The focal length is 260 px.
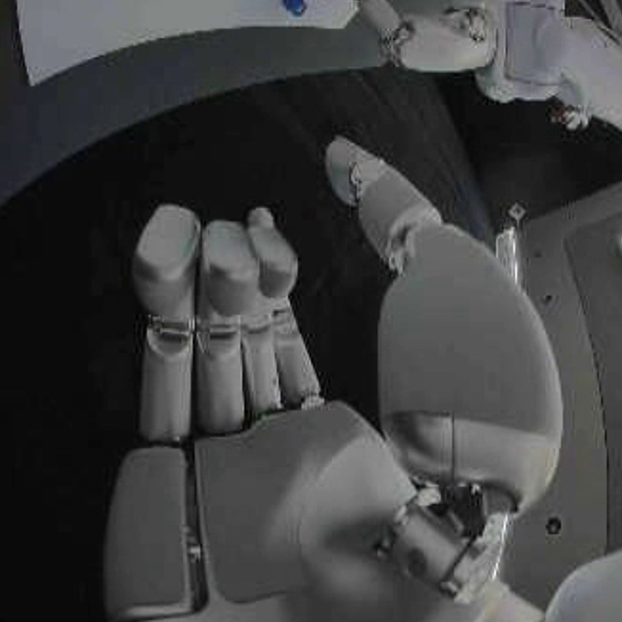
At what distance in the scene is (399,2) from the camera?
294 mm

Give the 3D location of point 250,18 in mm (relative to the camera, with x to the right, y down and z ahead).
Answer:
(-64, -224, 177)

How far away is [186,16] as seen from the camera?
13.2 cm

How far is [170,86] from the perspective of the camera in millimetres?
199

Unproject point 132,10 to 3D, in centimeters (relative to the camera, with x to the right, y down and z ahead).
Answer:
(-12.6, -15.3, 9.6)

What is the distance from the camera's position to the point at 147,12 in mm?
106

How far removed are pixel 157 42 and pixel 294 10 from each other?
134 millimetres

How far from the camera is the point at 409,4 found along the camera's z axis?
1.037 feet

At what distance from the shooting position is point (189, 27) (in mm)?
145

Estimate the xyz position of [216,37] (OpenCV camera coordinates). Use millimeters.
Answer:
(-97, -207, 179)

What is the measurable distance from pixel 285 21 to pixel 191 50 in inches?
4.52

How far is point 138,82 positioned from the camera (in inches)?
6.37

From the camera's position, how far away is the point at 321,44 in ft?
1.05

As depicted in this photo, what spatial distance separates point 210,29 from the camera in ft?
0.54
